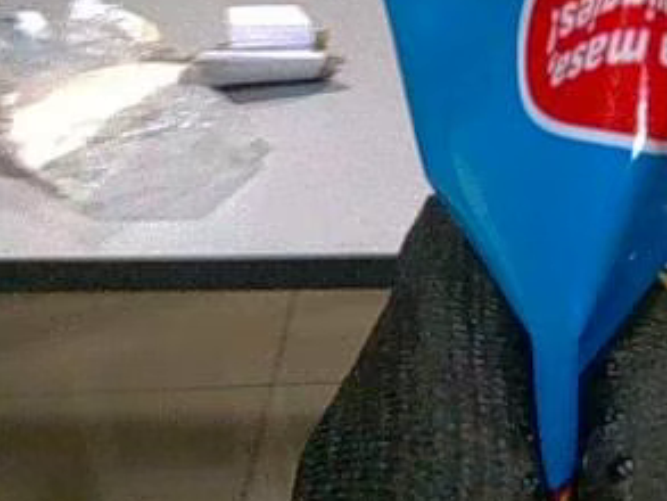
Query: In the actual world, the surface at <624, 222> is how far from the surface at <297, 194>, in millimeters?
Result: roughly 337 mm
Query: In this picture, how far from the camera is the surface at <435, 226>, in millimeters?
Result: roughly 84 mm
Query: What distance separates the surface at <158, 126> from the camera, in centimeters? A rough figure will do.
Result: roughly 44 cm
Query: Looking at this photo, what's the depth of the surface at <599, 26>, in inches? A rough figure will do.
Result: roughly 3 in
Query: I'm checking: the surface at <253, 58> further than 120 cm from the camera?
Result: no
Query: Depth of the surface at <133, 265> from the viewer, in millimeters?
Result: roughly 372 mm
